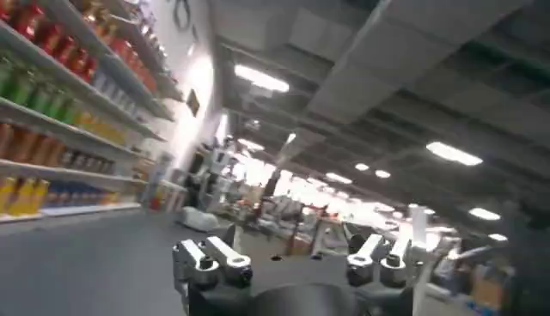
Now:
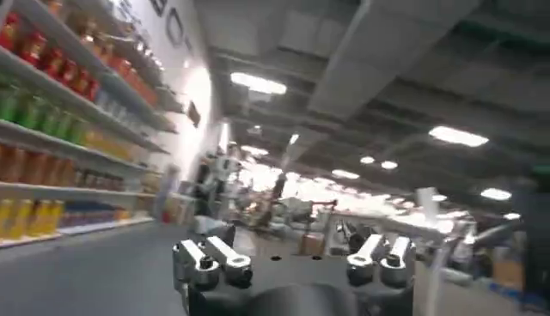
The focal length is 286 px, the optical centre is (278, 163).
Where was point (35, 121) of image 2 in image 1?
[26, 97]
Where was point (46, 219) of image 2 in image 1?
[29, 198]
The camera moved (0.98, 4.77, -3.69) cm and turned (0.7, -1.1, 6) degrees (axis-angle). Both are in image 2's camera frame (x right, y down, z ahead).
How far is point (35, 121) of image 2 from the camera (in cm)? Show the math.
Match in image 1: (26, 97)
Lens distortion: small
Corrected for the turn = (26, 97) rotated by (-0.7, 1.1, -6) degrees = (31, 128)
Disparity in y = 128 - 121 = 7 px, too small to triangulate
Depth by eye ≈ 168.9 cm
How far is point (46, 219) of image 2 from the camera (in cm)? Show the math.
Match in image 1: (29, 198)
Lens distortion: small
Corrected for the turn = (29, 198) rotated by (-0.7, 1.1, -6) degrees = (43, 226)
Disparity in y = 226 - 219 = 7 px, too small to triangulate
Depth by eye ≈ 201.0 cm
